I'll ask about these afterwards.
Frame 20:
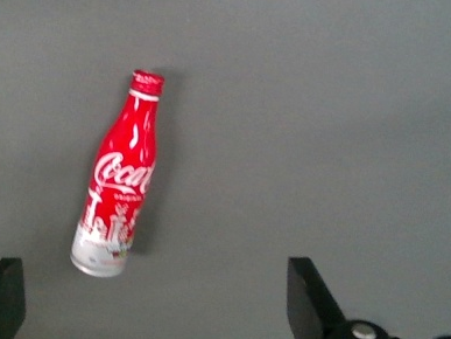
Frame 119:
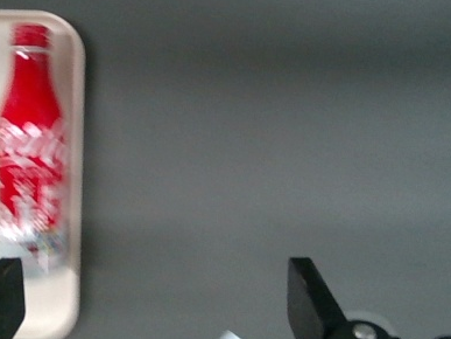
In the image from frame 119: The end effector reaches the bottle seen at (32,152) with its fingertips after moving 99 millimeters to the left, 1 millimeter up and 174 millimeters forward.
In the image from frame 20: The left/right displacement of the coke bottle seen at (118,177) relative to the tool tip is 44 millimeters to the left.
